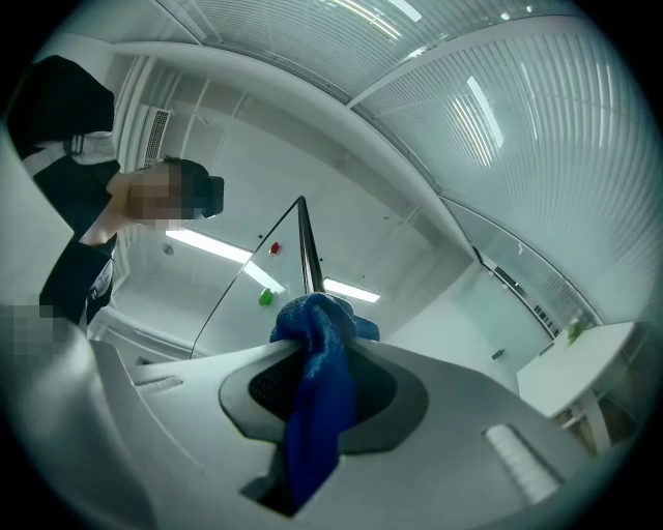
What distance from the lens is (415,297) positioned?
271.8 centimetres

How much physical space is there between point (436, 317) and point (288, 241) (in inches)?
109.11

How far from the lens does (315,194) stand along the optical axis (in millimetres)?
1910

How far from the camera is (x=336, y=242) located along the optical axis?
2380mm

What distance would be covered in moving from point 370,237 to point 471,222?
59.22 inches

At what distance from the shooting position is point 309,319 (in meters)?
0.10

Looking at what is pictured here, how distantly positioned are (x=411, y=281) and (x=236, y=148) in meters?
3.58

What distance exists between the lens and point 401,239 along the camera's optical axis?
245.2 centimetres

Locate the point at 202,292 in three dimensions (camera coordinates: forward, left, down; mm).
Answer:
(2218, 2169, 537)

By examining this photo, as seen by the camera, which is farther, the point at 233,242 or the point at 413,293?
the point at 413,293

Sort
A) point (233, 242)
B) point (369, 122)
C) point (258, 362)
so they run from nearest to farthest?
point (258, 362) < point (369, 122) < point (233, 242)

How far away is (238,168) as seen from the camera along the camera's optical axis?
60.48 inches

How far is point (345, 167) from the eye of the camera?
70.11 inches

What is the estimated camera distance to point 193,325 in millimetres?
1855

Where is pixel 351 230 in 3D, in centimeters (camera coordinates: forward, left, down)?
(229.8, -33.3, -46.2)

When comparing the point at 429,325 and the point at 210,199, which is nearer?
the point at 210,199

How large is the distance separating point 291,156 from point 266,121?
0.50m
